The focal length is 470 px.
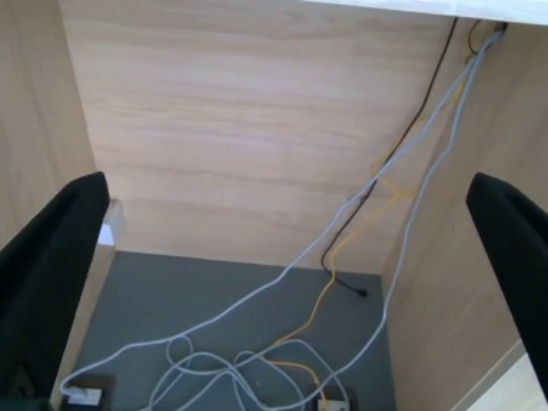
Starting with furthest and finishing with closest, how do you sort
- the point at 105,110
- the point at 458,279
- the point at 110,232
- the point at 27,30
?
the point at 110,232
the point at 105,110
the point at 458,279
the point at 27,30

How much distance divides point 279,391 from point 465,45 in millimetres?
829

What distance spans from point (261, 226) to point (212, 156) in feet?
0.825

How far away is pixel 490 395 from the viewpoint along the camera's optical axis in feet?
2.470

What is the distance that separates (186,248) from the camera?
130.7 centimetres

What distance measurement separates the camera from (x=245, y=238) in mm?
1264

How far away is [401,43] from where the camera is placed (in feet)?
2.836

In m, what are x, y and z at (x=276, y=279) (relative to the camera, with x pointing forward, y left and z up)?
(1.294, -0.008, -0.204)

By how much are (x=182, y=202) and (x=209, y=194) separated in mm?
80

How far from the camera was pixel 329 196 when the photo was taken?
3.736 feet

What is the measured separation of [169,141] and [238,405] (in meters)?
0.618

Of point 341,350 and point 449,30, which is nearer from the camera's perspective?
point 449,30

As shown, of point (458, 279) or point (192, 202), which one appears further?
point (192, 202)

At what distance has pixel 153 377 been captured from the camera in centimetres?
110.6

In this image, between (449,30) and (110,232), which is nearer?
(449,30)

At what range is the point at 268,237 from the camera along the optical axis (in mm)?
1254

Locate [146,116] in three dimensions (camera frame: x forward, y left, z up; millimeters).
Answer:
(999, 269, 186)

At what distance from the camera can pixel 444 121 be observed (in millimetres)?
957

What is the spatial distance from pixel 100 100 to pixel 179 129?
0.559 feet

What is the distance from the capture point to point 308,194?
1135 mm

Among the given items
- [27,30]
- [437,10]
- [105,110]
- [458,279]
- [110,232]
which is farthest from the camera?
[110,232]

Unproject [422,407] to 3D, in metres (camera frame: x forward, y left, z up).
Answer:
(0.968, -0.299, -0.407)

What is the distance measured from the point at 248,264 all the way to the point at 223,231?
0.136 m
